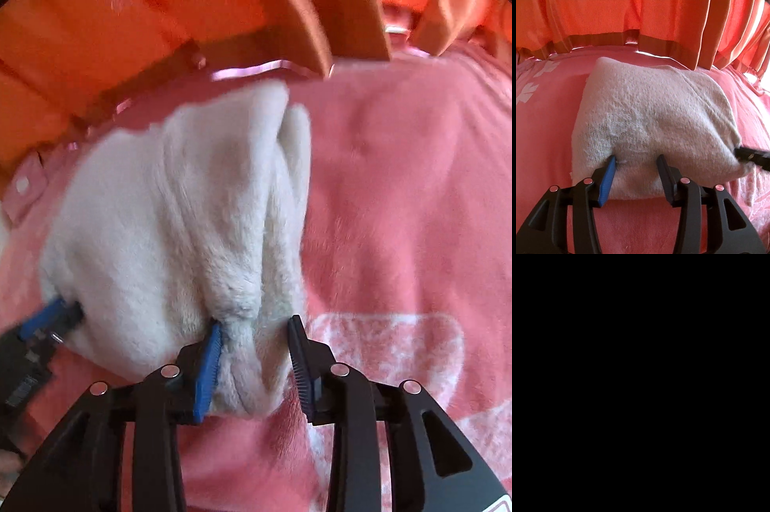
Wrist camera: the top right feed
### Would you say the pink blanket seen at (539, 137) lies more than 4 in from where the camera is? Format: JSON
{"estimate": true}

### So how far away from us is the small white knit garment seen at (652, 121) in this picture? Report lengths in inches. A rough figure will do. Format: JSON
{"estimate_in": 5}

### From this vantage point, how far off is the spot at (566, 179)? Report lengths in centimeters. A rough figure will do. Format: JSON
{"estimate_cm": 13}

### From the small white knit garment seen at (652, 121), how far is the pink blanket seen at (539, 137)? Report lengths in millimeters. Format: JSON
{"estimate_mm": 191}

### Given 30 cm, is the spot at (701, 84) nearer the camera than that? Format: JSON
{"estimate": true}

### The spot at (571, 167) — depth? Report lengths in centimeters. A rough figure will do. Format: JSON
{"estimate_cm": 14}

